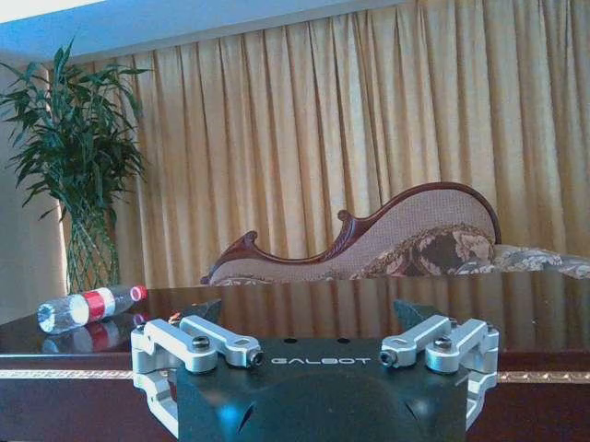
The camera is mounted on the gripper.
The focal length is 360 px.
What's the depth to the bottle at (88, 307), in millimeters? roughly 675 mm
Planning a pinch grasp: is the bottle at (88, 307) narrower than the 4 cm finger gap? no
